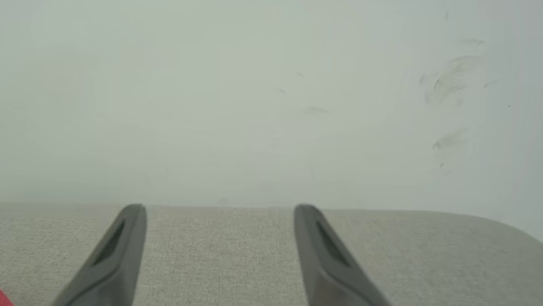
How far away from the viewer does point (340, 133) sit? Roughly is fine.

61 cm

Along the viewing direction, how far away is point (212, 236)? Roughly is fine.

36 cm

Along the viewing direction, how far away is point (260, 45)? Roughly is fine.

56 cm

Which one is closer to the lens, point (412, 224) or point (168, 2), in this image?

Point (412, 224)

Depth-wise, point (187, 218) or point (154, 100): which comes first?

Point (187, 218)

